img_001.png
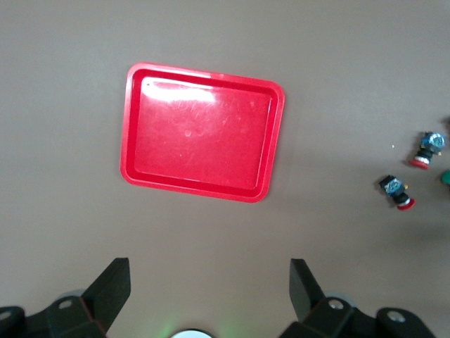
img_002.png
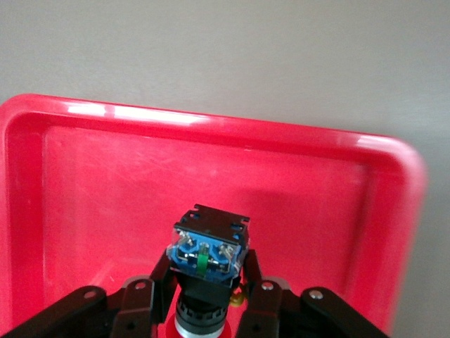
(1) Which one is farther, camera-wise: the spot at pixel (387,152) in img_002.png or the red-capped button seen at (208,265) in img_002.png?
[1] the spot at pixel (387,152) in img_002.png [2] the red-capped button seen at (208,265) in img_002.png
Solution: 1
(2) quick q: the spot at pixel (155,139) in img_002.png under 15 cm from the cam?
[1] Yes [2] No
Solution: 2
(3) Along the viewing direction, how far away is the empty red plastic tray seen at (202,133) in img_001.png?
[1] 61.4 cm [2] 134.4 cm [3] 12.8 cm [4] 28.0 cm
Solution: 1
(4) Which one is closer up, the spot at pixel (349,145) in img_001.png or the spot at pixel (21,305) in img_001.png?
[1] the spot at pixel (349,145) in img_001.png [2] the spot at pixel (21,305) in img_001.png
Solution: 1
